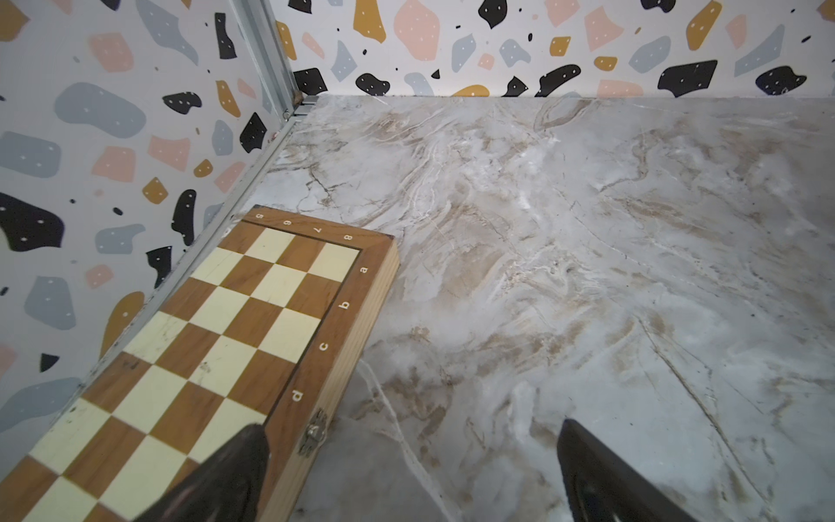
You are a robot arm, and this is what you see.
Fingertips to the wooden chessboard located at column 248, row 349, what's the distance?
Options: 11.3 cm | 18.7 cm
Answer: 11.3 cm
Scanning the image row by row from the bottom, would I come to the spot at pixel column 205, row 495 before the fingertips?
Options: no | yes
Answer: yes
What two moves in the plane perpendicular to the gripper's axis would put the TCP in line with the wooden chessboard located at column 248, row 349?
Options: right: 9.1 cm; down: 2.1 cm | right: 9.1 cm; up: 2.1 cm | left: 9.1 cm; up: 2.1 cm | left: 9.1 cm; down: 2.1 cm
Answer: left: 9.1 cm; down: 2.1 cm
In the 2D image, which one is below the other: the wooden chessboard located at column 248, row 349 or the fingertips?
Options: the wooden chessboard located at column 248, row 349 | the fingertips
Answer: the fingertips
